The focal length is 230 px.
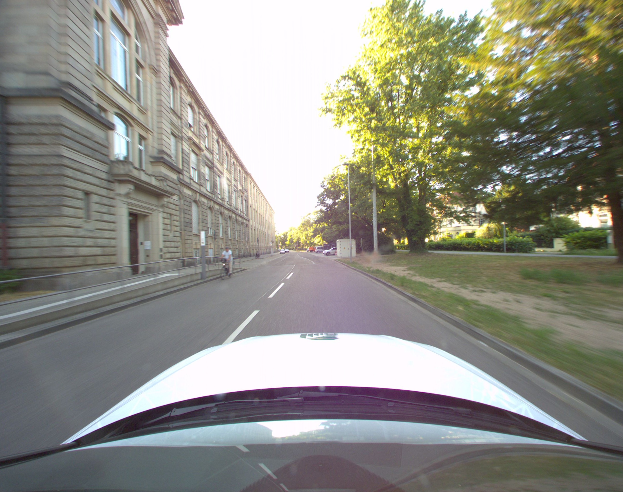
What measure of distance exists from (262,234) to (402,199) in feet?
144

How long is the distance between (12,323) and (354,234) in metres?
41.2

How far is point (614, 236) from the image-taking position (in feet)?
32.1

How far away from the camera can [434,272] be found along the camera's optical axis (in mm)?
10808

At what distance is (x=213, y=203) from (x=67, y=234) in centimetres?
1759

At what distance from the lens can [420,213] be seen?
21.1 metres

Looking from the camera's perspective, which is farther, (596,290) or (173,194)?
(173,194)

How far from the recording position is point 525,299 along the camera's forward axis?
556cm

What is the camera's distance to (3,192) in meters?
7.69

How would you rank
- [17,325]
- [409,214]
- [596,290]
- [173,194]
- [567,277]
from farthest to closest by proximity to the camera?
[409,214]
[173,194]
[567,277]
[596,290]
[17,325]

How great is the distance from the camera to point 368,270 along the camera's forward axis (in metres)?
13.1

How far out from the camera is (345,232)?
148ft

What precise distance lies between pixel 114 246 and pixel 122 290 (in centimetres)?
348

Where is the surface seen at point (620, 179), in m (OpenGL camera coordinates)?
(7.90, 1.66, -6.05)

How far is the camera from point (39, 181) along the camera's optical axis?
7.88 metres

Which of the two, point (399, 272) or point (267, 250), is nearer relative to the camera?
point (399, 272)

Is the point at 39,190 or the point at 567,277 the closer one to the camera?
the point at 567,277

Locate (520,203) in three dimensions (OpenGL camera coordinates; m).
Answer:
(8.94, 1.76, -10.18)

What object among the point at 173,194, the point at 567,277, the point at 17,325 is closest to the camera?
the point at 17,325

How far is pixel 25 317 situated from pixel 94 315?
1.07 meters

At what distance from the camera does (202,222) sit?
22.1 m

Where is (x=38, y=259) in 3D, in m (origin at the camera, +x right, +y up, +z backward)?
(-9.44, -0.50, -7.93)

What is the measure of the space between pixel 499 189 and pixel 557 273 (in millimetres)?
6144
